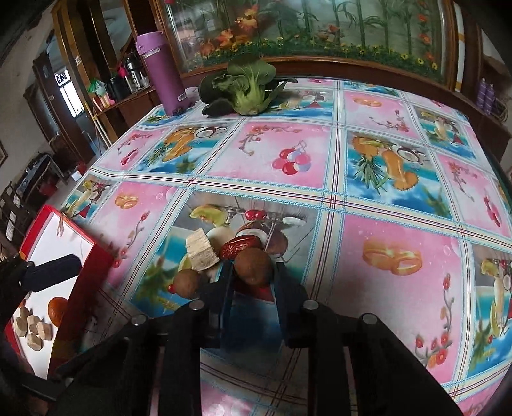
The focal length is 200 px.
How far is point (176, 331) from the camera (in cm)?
6.0
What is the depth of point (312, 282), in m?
0.122
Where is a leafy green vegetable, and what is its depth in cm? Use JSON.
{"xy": [246, 86], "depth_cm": 25.0}
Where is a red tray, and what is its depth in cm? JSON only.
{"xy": [102, 253], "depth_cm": 14.9}
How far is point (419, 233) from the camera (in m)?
0.122
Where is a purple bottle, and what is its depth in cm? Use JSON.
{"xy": [163, 70], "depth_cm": 30.3}
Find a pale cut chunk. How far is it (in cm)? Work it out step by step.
Pixel: (200, 251)
Endpoints: (190, 234), (207, 268)
Apparent span = sqrt((207 - 190)**2 + (268 - 234)**2) = 38 px
Actual span ~ 2.6 cm
Distance = focal length * actual span / apparent span = 200 * 2.6 / 38 = 13.7 cm
